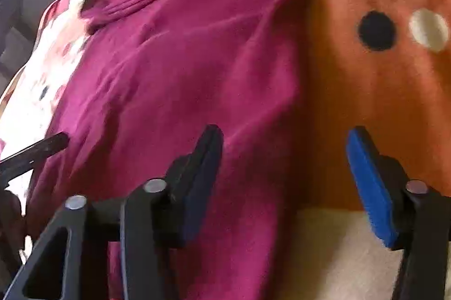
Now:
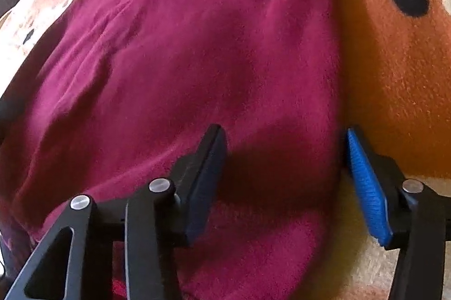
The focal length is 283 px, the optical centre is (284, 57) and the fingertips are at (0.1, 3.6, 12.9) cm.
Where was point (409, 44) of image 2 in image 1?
[374, 81]
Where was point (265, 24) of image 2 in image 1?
[240, 76]
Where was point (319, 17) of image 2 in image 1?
[287, 64]
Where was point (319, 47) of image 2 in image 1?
[285, 97]
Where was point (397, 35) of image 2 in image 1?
[361, 74]
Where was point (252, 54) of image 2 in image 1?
[230, 106]
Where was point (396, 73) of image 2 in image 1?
[360, 115]
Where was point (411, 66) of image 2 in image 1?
[376, 105]
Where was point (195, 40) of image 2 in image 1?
[184, 95]
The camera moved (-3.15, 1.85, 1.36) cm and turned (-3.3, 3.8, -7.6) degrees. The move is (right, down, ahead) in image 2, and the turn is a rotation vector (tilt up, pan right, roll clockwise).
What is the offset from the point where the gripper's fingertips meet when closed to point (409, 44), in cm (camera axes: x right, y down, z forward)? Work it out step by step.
In image 1: (374, 81)
Lens distortion: too large to triangulate
Depth ~ 15.1 cm
Right of the camera ~ 7.2 cm
Down from the camera ~ -0.8 cm
Offset = (right, down, depth) - fingertips = (7.2, -0.8, 15.1) - (0.1, 3.6, 12.9) = (7.1, -4.4, 2.2) cm
Between the fingers? no
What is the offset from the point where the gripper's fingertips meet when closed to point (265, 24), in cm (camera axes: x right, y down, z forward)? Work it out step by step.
In image 1: (240, 76)
Lens distortion: small
Corrected for the turn = (240, 76) rotated by (3.3, -3.8, 7.6) degrees = (220, 53)
Shift in x = 220 - 265 = -45 px
Pixels from centre = 220 - 284 = -64 px
Depth = (focal length * move right - pixels from centre * move ahead) / shift = (283 * (-3.15) - (-64) * 1.36) / (-45) = (-891.45 - (-87.04)) / (-45) = -804.41 / (-45) = 17.9 cm
Right of the camera = (x - centre x) * depth / focal length = (265 - 284) * 17.9 / 283 = -1.2 cm
Down from the camera = (y - centre y) * depth / focal length = (24 - 57) * 17.9 / 283 = -2.1 cm
Offset = (right, down, depth) - fingertips = (-1.2, -2.1, 17.9) - (0.1, 3.6, 12.9) = (-1.3, -5.7, 5.0) cm
Between the fingers? no
